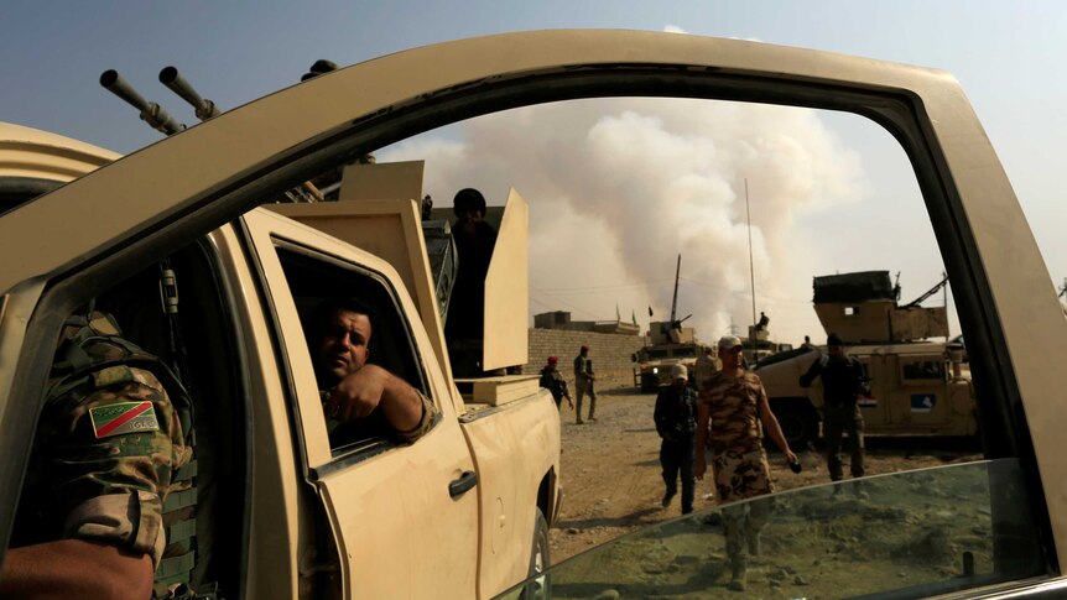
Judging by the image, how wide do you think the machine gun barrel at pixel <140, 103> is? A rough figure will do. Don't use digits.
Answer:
Four centimetres.
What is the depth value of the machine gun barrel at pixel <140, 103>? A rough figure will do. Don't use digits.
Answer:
Three hundred eighty-four centimetres.
